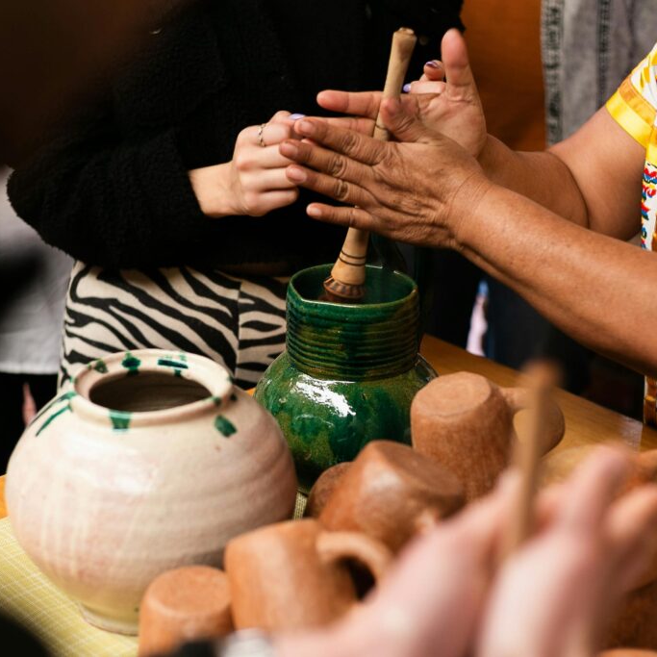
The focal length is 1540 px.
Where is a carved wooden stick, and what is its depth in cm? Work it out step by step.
Location: (357, 239)
Edges: (341, 301), (407, 28)
Apparent size = sqrt((407 - 341)^2 + (301 - 28)^2) = 281 px
True size ≈ 26.7 cm
Distance = focal length * true size / apparent size = 1540 * 26.7 / 281 = 146.3 cm
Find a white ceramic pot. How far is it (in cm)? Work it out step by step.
Location: (143, 478)
Edges: (23, 548), (262, 409)
Apparent size = sqrt((262 - 23)^2 + (548 - 409)^2) = 276 px
True size ≈ 21.7 cm
Distance = focal length * true size / apparent size = 1540 * 21.7 / 276 = 121.1 cm
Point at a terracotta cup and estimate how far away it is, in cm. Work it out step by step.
Location: (297, 573)
Edges: (232, 589), (390, 553)
Apparent size = sqrt((390 - 232)^2 + (589 - 553)^2) = 162 px
True size ≈ 11.8 cm
Distance = focal length * true size / apparent size = 1540 * 11.8 / 162 = 112.2 cm
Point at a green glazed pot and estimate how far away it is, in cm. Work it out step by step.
Location: (345, 369)
Edges: (300, 488), (385, 269)
Apparent size = sqrt((385 - 300)^2 + (488 - 269)^2) = 235 px
True size ≈ 21.6 cm
Distance = focal length * true size / apparent size = 1540 * 21.6 / 235 = 141.5 cm
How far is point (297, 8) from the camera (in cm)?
182.1
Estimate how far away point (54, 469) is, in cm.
121.2
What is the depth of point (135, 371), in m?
1.30
